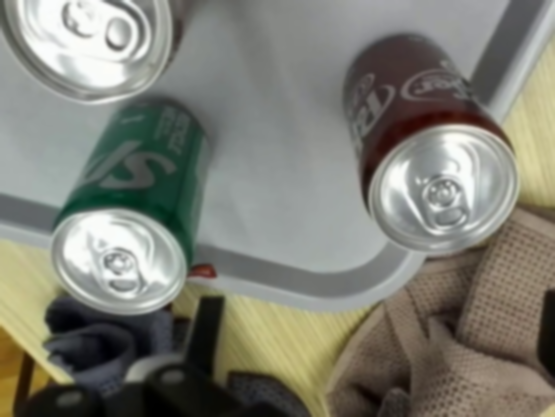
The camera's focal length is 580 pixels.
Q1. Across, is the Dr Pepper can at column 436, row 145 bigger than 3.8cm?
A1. Yep

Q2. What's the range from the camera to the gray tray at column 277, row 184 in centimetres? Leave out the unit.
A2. 32.9

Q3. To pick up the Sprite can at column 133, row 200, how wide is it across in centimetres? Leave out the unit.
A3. 5.2

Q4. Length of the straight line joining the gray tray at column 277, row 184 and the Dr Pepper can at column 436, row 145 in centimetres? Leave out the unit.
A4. 13.8

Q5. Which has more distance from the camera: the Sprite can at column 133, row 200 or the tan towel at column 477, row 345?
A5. tan towel

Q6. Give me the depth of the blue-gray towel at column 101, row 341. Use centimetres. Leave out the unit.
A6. 36.4

